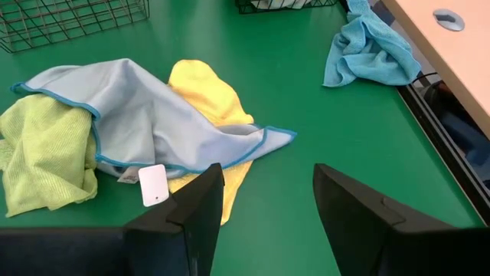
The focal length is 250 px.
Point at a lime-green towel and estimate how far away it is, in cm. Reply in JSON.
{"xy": [48, 164], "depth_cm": 27.2}
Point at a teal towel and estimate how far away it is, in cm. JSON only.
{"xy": [370, 54], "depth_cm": 49.4}
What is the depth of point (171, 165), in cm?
34.5
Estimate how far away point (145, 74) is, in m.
0.35
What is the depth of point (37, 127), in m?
0.30
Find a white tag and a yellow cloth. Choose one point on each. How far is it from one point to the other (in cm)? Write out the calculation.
White tag: pixel (151, 173), depth ≈ 32.4 cm
Yellow cloth: pixel (194, 81), depth ≈ 40.2 cm
Gap across the image ≈ 14.4 cm
Depth gap = 40.2 − 32.4 = 7.8 cm
Straight-line distance = √(gap across the image² + depth gap²) = √(14.4² + 7.8²) = 16.4 cm
